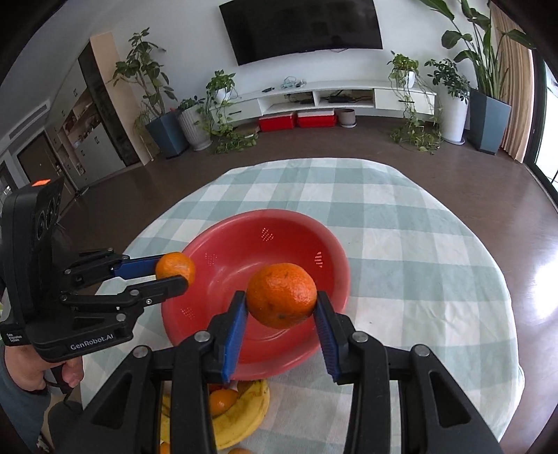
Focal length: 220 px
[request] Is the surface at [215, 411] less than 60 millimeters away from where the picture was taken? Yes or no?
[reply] no
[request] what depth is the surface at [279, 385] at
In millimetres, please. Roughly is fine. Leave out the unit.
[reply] 167
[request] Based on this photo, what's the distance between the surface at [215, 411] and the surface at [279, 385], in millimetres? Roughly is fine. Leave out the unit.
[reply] 66
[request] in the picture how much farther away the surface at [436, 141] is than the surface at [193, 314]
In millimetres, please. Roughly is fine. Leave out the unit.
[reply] 988
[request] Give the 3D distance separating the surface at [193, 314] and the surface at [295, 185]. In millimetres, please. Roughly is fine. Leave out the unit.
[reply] 267
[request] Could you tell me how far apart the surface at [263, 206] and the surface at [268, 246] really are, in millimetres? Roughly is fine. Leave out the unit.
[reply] 105
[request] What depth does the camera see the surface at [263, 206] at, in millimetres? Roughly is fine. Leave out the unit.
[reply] 347
